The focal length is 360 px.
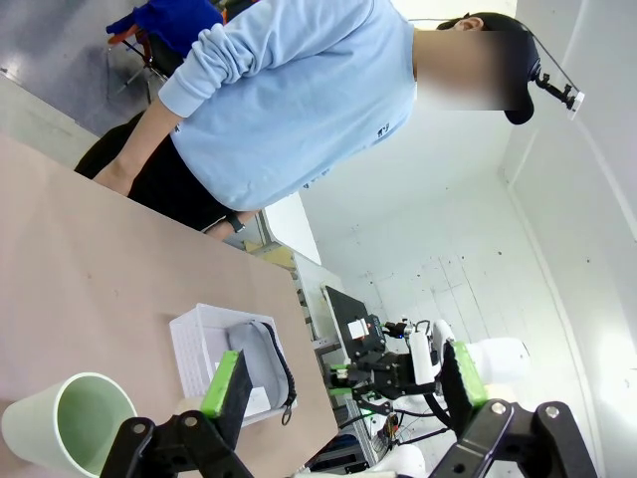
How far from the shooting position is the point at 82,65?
1654 mm

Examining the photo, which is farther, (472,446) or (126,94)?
(126,94)

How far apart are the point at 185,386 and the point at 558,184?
2.866 m

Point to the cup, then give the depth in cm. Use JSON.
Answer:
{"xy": [65, 423], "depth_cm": 27.7}

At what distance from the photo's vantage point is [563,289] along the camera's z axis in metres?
2.589

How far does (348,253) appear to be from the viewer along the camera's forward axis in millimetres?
3437

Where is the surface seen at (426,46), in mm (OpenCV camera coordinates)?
(210, -386, 607)

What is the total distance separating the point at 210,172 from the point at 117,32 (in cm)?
183.3

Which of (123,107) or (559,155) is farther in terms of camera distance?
(559,155)

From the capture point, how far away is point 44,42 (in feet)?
4.421

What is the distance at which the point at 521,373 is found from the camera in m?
0.516

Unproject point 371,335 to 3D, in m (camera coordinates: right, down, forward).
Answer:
(0.329, 0.561, 2.176)

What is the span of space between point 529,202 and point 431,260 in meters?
1.067

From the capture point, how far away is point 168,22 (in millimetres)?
1795

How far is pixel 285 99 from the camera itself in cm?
63.2

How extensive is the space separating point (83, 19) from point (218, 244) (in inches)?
87.16

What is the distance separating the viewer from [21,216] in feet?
1.160

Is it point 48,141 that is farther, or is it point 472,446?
point 48,141
